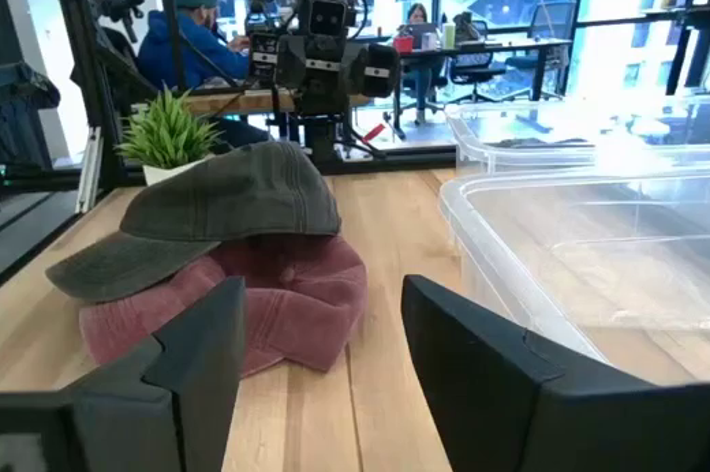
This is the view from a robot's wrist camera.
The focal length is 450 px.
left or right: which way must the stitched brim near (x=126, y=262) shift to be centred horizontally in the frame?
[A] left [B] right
B
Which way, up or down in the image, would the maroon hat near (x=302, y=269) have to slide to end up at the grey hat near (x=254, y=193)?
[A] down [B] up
B
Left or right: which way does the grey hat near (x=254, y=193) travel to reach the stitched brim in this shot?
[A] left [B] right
A
